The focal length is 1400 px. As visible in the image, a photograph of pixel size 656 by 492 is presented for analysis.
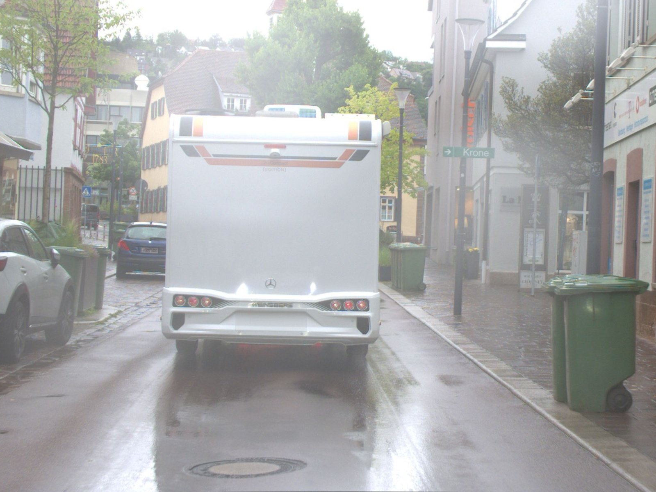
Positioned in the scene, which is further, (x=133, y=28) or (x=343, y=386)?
(x=133, y=28)

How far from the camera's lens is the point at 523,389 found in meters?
13.2

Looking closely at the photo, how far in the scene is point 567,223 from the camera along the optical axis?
36.7m

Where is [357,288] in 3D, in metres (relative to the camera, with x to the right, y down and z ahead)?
(0.30, 0.43, 14.20)

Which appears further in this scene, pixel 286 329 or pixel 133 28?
pixel 133 28

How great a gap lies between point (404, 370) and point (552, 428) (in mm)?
3726

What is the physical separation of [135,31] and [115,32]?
478mm

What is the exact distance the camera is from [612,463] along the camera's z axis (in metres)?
9.14

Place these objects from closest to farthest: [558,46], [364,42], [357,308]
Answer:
[357,308] < [558,46] < [364,42]

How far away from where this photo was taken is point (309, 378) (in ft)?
46.1

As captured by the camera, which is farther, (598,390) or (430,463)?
(598,390)

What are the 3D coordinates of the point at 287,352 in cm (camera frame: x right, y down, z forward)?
(-41, 106, 1405)

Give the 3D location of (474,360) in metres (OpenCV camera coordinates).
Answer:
(1.69, 1.32, 16.26)

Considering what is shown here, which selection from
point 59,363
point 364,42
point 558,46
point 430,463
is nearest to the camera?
point 430,463

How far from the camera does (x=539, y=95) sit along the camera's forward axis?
3658cm

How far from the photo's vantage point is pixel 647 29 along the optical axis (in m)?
21.1

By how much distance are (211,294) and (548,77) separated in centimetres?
2401

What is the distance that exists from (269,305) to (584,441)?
4.91 meters

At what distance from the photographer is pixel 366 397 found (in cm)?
1416

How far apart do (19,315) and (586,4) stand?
82.1ft

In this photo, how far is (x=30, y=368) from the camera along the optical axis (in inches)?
569

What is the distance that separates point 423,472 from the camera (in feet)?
28.8

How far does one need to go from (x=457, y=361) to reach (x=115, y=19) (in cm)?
931
